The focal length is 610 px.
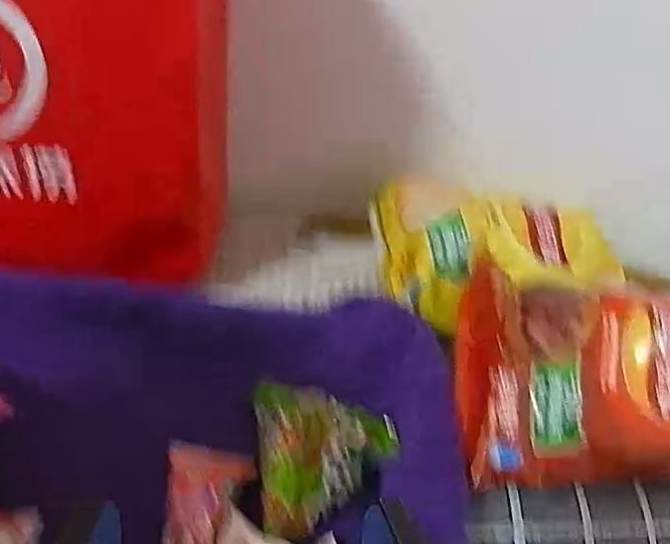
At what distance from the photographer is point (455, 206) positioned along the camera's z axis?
0.369 metres

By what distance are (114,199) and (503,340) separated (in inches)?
8.20

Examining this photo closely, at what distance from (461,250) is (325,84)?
144 mm

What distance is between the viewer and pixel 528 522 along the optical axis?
273mm

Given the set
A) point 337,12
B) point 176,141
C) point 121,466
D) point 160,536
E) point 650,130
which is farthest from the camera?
point 650,130

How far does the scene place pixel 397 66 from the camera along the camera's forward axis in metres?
0.388

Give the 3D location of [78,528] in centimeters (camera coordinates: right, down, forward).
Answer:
(-4.3, 4.4, 9.1)

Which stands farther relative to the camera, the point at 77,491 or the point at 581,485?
the point at 581,485

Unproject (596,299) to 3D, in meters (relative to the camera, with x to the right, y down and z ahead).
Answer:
(0.140, 0.011, 0.304)

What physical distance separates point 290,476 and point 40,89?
209 mm

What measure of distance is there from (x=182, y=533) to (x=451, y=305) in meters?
0.189

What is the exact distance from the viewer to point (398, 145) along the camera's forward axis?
42.6cm

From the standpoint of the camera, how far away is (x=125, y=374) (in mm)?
298

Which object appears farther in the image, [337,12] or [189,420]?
[337,12]

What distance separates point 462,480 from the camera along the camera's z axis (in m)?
0.251

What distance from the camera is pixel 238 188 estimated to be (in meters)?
0.439

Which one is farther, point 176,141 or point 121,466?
point 176,141

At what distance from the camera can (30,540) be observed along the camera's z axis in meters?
0.207

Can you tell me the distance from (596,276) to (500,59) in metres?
0.154

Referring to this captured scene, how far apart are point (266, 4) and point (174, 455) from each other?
0.271 meters

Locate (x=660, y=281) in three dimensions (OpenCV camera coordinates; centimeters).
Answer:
(27.7, -0.1, 46.7)

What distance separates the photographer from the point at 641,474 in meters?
0.290

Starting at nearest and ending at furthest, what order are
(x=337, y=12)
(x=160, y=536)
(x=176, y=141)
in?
(x=160, y=536) → (x=176, y=141) → (x=337, y=12)
